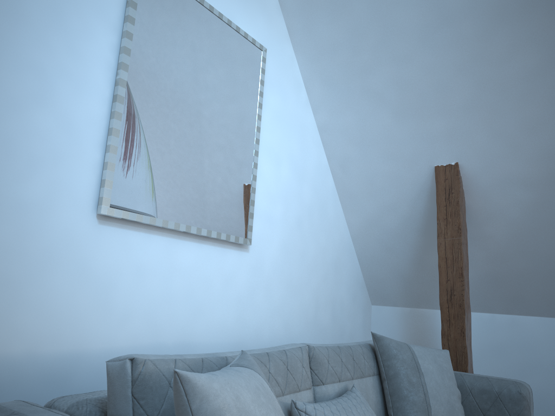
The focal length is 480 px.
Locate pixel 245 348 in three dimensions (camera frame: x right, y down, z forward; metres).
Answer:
(-0.18, 0.77, 2.63)

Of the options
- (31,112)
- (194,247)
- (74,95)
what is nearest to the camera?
(31,112)

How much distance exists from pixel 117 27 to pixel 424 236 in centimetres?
242

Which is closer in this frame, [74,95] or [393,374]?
[74,95]

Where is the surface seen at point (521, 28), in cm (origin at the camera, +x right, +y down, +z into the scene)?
(127, -94, 251)

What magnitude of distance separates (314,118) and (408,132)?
66 cm

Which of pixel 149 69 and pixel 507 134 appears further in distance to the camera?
pixel 507 134

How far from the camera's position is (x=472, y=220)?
10.5 ft

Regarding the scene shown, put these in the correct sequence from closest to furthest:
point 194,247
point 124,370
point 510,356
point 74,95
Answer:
point 124,370 → point 74,95 → point 194,247 → point 510,356

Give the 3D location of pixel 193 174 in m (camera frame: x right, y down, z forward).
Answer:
(-0.41, -0.16, 2.32)

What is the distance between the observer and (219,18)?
8.33 feet

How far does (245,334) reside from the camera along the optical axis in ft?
8.65

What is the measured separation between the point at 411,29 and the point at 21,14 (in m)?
2.02

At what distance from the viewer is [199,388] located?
1.10 m

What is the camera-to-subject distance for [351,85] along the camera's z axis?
123 inches

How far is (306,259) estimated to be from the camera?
3.20 meters

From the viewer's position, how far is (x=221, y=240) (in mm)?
2516

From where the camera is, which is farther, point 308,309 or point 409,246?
point 409,246

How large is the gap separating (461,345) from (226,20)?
237 centimetres

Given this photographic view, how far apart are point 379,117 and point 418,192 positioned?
58 cm

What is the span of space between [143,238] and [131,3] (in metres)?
1.01

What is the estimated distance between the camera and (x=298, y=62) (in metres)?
3.22

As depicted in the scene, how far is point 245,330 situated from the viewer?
2637 millimetres
